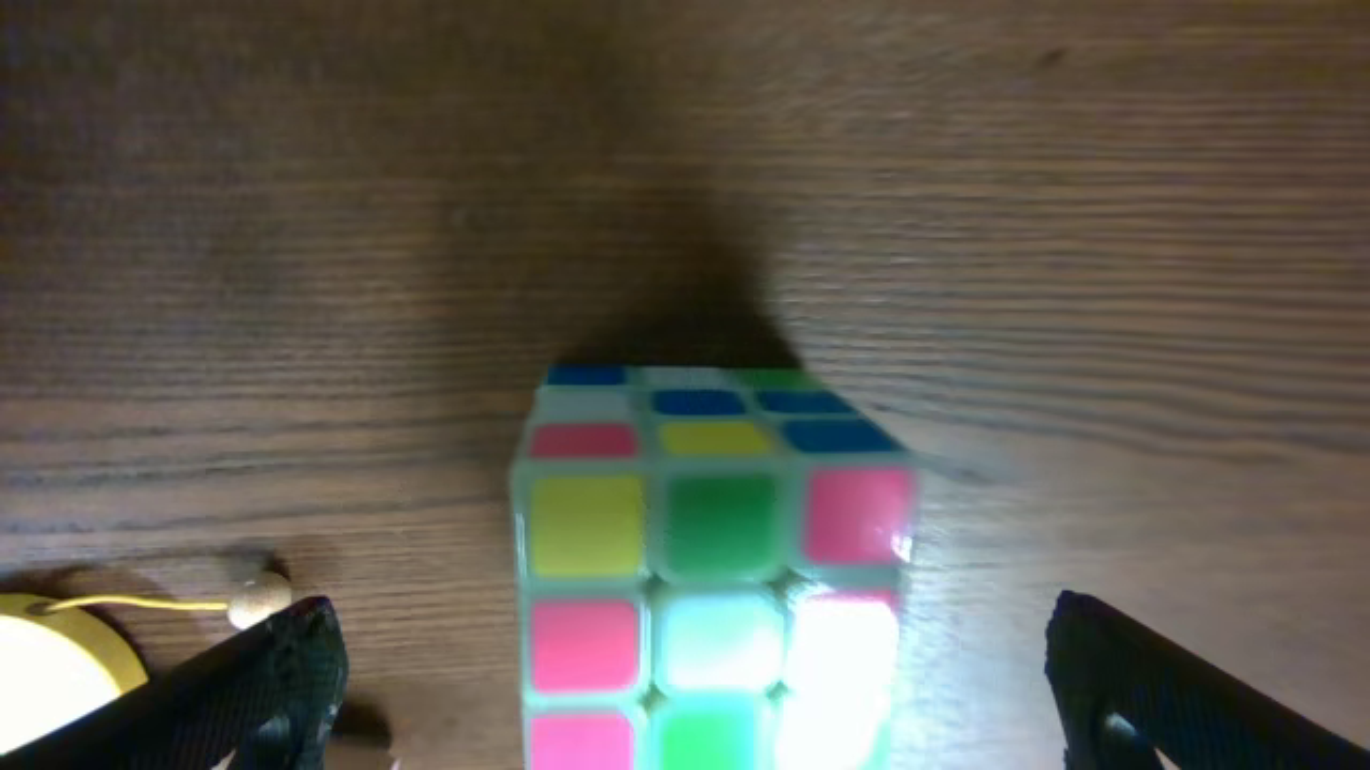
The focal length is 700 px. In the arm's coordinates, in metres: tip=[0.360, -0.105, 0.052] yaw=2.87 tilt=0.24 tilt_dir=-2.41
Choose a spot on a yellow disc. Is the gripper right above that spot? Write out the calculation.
Yellow disc: pixel (69, 661)
Spot straight below the gripper: (673, 619)
Offset right in the picture ≈ -0.119 m
Offset up in the picture ≈ -0.033 m
Picture right, in the arm's axes = (cos(yaw), sin(yaw)) = (cos(2.87), sin(2.87)) = (-0.963, 0.268)
Picture up, in the arm's axes = (-sin(yaw), cos(yaw)) = (-0.268, -0.963)
Move = offset right · picture right + offset up · picture up = -0.119 · (-0.963, 0.268) + (-0.033) · (-0.268, -0.963) = (0.123, 0.000) m
New position = tip + move = (0.360, -0.105) + (0.123, 0.000) = (0.483, -0.105) m
Distance to move = √(0.123² + 0.000²) = 0.123 m
Lined up (within 0.02 m)? 0.123 ≥ 0.02, so no
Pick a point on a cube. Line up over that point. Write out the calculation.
Cube: pixel (716, 490)
Spot straight below the gripper: (673, 619)
Offset right in the picture ≈ 0.006 m
Offset up in the picture ≈ 0.019 m
Picture right, in the arm's axes = (cos(yaw), sin(yaw)) = (cos(2.87), sin(2.87)) = (-0.963, 0.268)
Picture up, in the arm's axes = (-sin(yaw), cos(yaw)) = (-0.268, -0.963)
Move = offset right · picture right + offset up · picture up = 0.006 · (-0.963, 0.268) + 0.019 · (-0.268, -0.963) = (-0.011, -0.017) m
New position = tip + move = (0.360, -0.105) + (-0.011, -0.017) = (0.349, -0.122) m
Distance to move = √((-0.011)² + (-0.017)²) = 0.02025 m
Lined up already (within 0.02 m)? 0.02025 ≥ 0.02, so no
